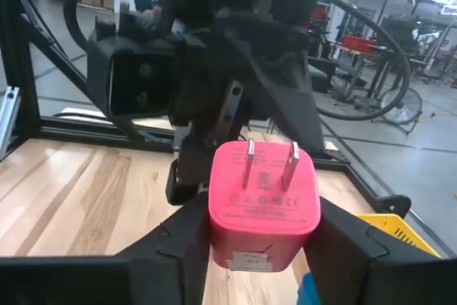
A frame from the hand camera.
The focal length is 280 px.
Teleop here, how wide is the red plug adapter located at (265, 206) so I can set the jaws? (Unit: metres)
About 0.034 m across.
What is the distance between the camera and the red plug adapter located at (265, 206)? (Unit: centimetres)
About 8.4 cm.
